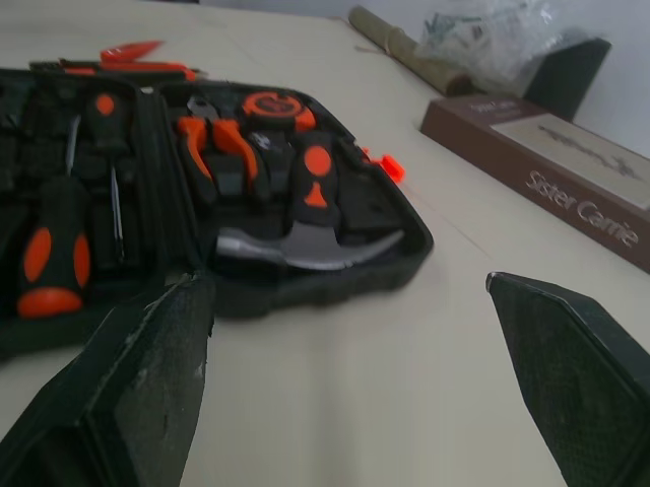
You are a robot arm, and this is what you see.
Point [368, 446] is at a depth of 15.6 cm.
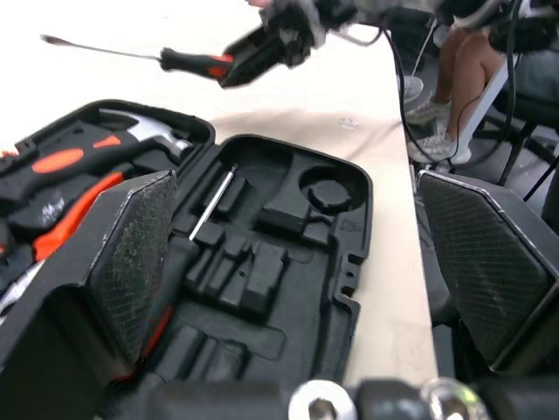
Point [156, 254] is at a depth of 8.3 cm.
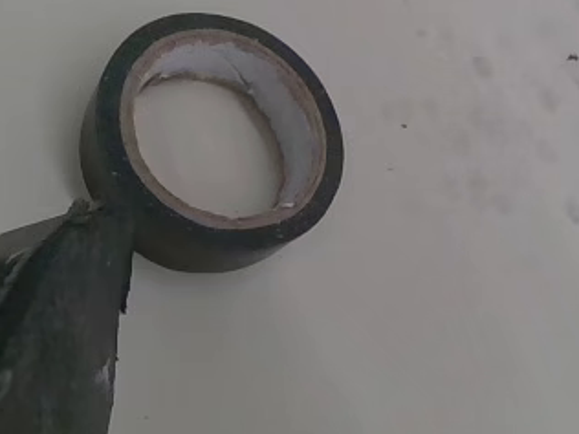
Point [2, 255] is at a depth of 7.5 cm.
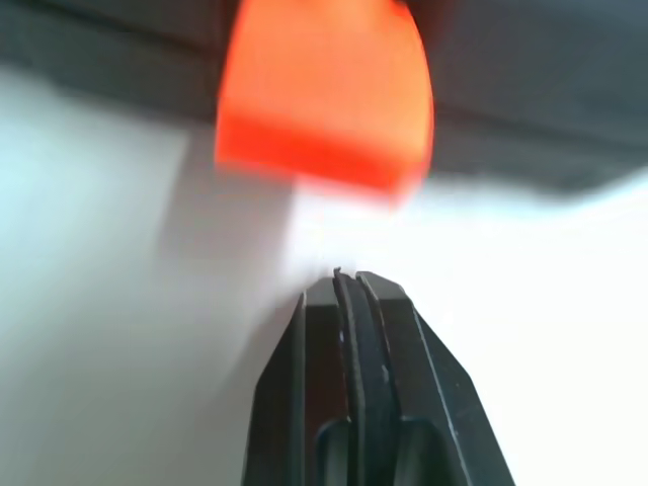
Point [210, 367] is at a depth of 8.9 cm.
